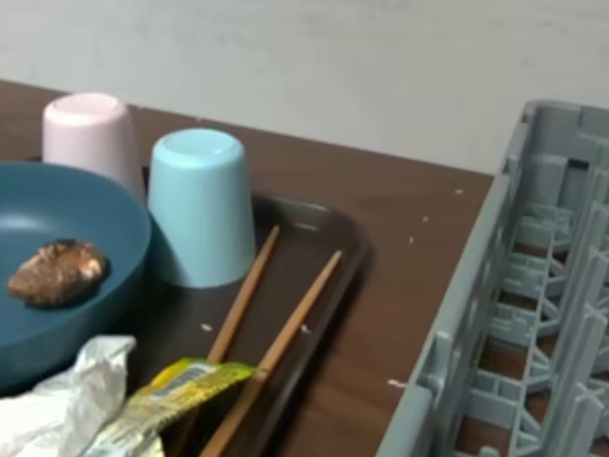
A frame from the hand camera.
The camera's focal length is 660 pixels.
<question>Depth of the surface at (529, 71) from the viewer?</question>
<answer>0.559 metres.</answer>
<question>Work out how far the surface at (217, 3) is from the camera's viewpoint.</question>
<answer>It's roughly 0.628 metres from the lens.</answer>
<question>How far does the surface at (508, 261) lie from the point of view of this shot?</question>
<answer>The depth is 0.446 metres.</answer>
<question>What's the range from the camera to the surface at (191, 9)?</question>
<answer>Around 0.640 metres.</answer>
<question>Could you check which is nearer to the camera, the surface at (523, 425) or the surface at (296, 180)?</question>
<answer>The surface at (523, 425) is closer.</answer>
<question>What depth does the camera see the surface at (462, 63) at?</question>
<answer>Looks like 0.575 metres.</answer>
